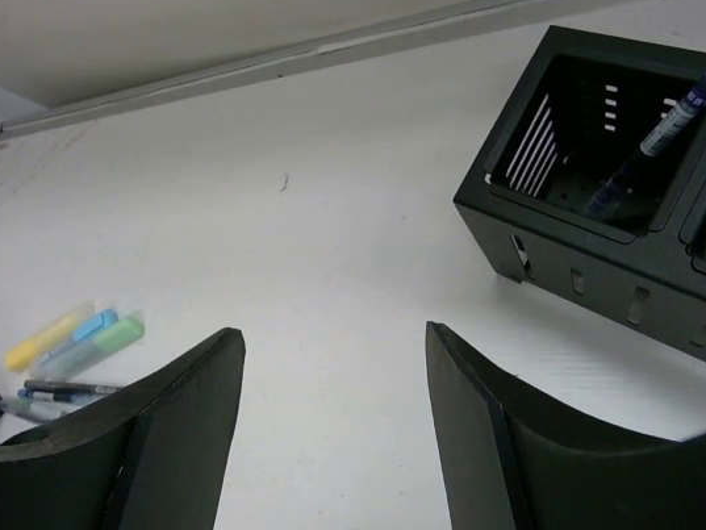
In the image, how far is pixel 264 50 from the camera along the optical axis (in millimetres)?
560

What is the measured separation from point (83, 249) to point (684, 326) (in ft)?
1.843

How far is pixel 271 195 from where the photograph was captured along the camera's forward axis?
18.90 inches

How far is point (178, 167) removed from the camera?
544 mm

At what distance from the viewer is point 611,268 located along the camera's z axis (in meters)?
0.225

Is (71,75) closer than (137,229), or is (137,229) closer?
(137,229)

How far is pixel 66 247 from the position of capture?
0.584 meters

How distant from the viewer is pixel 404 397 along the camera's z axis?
1.224ft

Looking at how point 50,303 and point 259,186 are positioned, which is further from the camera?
point 50,303

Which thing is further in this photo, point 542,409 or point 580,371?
point 580,371

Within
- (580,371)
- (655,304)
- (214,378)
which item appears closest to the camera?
(214,378)

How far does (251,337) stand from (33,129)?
1.596 ft

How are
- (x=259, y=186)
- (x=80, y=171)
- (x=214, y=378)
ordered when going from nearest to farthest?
(x=214, y=378) → (x=259, y=186) → (x=80, y=171)

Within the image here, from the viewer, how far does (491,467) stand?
0.080 m

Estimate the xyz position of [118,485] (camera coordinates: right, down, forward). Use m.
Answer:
(-0.032, 0.030, 0.070)

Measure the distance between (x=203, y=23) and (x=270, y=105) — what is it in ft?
0.365

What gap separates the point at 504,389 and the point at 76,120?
0.702m

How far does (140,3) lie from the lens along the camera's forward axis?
0.503 m

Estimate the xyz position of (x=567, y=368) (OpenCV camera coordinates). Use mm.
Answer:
(139, 67, 335)

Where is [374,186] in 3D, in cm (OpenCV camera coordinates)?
(1.8, -6.6, 43.7)

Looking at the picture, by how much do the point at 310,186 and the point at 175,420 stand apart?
15.17 inches

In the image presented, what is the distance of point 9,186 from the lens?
0.670 meters
